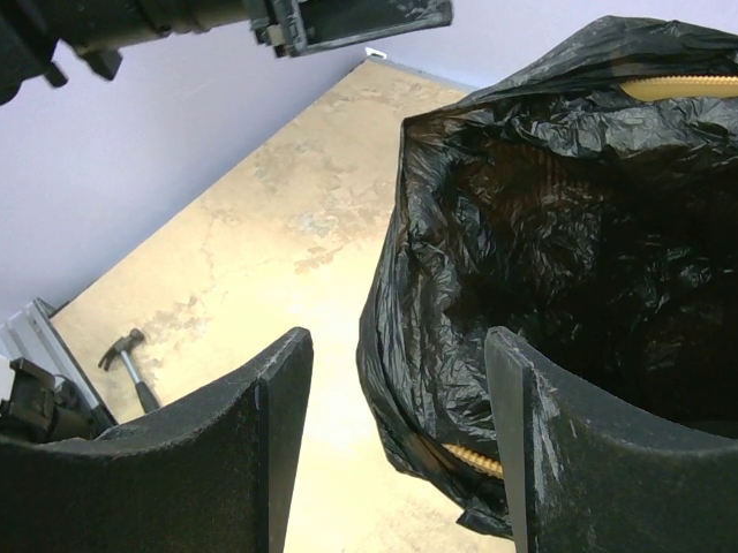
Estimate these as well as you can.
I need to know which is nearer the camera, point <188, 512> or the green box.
not visible
Of point <183, 190> and the hammer, which one is farther from the camera?
point <183, 190>
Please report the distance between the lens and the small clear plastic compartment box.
small clear plastic compartment box not visible
